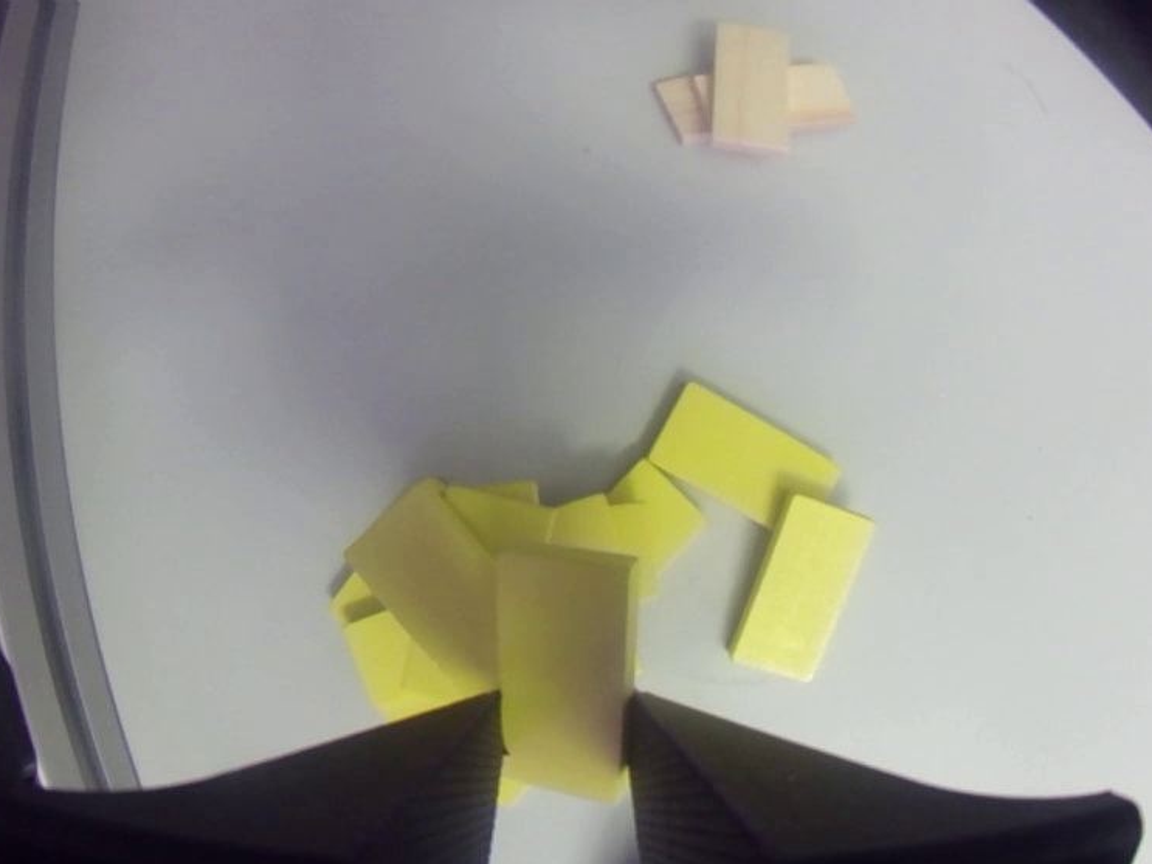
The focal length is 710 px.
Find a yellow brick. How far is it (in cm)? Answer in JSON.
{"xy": [557, 638], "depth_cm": 12.3}
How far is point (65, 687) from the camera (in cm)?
15.8
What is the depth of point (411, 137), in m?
0.166
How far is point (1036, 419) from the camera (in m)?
0.160
